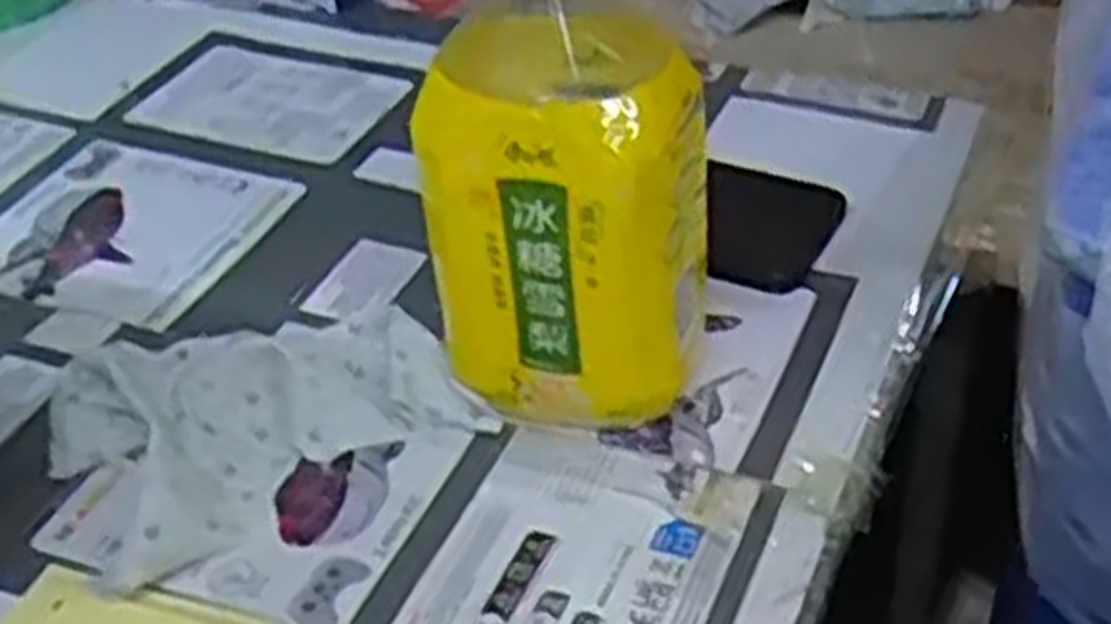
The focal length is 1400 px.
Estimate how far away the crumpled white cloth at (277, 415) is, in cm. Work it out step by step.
Edges: (54, 479), (407, 314)
True size ~ 15.0 cm
Apparent size = sqrt((407 - 54)**2 + (479 - 314)**2) = 390 px
Distance from the camera = focal length * true size / apparent size = 1400 * 15.0 / 390 = 53.8 cm
